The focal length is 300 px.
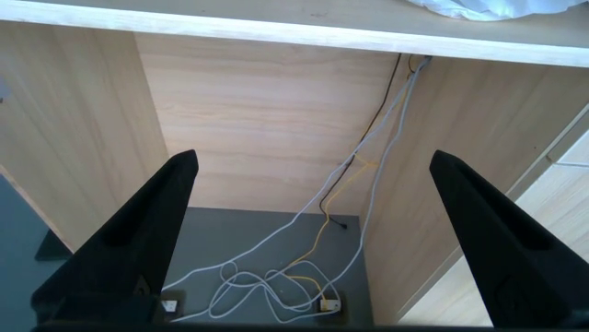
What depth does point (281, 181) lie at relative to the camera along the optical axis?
1.150m

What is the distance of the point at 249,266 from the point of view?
1127 millimetres

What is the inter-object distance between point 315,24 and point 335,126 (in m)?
0.712

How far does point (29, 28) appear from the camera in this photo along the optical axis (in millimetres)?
478

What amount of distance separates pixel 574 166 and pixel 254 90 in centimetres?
71.5

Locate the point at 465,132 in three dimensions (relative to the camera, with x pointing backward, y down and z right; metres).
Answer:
(-0.608, -0.082, 0.339)

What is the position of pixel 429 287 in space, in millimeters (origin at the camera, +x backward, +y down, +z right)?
(-710, 263, 311)

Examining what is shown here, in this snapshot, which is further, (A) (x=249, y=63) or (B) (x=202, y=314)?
(B) (x=202, y=314)

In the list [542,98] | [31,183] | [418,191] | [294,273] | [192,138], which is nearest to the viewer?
[542,98]

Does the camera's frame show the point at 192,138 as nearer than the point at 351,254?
Yes

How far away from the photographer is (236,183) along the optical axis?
116.1 centimetres

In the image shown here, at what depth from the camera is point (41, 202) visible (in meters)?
0.524

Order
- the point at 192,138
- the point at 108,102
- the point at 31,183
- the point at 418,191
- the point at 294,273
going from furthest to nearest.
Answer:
the point at 294,273
the point at 192,138
the point at 418,191
the point at 108,102
the point at 31,183

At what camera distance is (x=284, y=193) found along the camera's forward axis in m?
1.199

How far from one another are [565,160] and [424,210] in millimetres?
357

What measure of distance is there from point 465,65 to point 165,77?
2.452 ft

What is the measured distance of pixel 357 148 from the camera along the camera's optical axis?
101.8 centimetres

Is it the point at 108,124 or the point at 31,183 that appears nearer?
the point at 31,183

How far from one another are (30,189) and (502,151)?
2.573 feet

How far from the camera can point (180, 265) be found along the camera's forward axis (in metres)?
1.116

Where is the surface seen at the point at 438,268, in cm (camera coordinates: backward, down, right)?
(-67.3, 20.9, 31.5)

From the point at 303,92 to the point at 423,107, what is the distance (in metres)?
0.328

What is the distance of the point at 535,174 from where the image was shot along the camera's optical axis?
44.5cm
